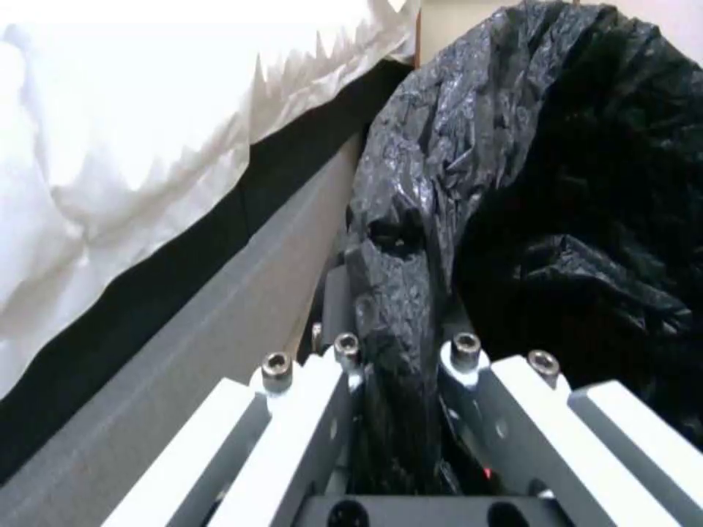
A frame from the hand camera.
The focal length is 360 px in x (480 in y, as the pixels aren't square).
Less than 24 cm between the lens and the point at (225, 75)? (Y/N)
N

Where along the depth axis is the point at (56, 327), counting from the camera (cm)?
around 30.7 cm

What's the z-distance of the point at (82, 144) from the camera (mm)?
around 292 mm

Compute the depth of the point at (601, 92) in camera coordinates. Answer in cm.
around 15.6 cm

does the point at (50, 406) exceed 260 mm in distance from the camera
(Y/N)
Y

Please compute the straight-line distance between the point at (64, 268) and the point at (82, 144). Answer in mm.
around 81 mm

